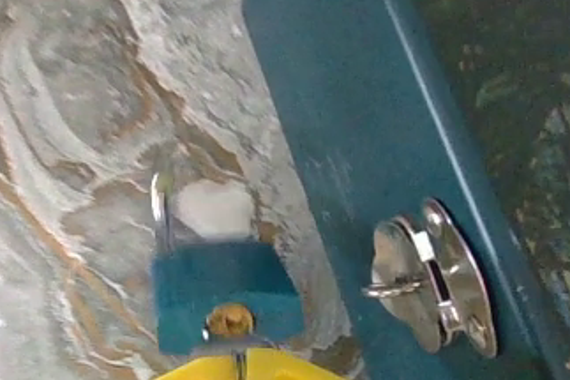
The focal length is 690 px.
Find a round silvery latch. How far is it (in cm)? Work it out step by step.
Position in the image: (427, 280)
Edge pixels: (390, 220), (452, 339)
Span in pixels = sqrt((452 - 390)^2 + (339 - 220)^2) = 134 px
Physical span ≈ 2.1 cm
Depth = focal length * physical span / span in pixels = 690 * 2.1 / 134 = 10.8 cm
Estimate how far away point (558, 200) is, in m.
0.090
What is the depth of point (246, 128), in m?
0.167
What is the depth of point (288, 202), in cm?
16.2
